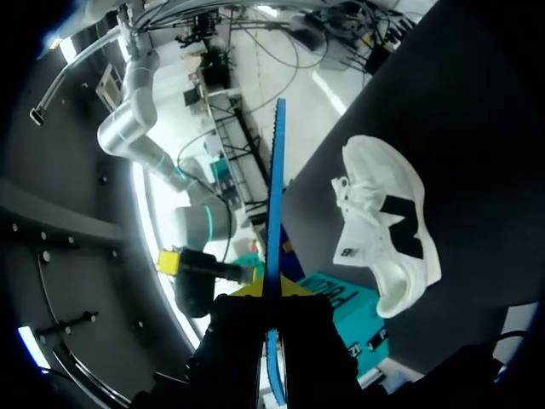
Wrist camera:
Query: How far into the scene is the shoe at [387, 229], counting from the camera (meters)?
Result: approximately 0.21 meters
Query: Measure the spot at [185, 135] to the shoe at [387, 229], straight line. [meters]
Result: approximately 3.95 meters
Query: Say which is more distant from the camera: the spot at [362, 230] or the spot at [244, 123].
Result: the spot at [244, 123]
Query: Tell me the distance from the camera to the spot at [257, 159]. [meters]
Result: approximately 3.48 meters
